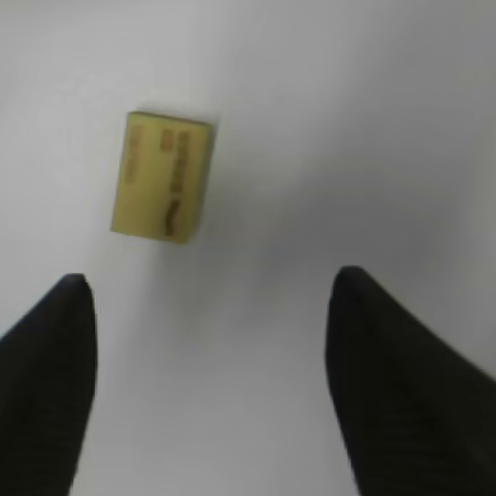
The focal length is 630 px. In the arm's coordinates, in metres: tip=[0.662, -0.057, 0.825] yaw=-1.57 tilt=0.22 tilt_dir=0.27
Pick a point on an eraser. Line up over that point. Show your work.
Eraser: at (167, 153)
Spot straight below the gripper: (220, 245)
Offset right in the picture ≈ -0.012 m
Offset up in the picture ≈ 0.027 m
Picture right, in the arm's axes = (cos(yaw), sin(yaw)) = (cos(-1.57), sin(-1.57)) = (0.001, -1.000)
Picture up, in the arm's axes = (-sin(yaw), cos(yaw)) = (1.000, 0.001)
Move = offset right × picture right + offset up × picture up = -0.012 × (0.001, -1.000) + 0.027 × (1.000, 0.001) = (0.027, 0.012) m
New position = tip + move = (0.662, -0.057) + (0.027, 0.012) = (0.689, -0.045) m
Length of the move = √(0.027² + 0.012²) = 0.030 m
Lined up before moving (within 0.02 m)? 0.030 ≥ 0.02, so no
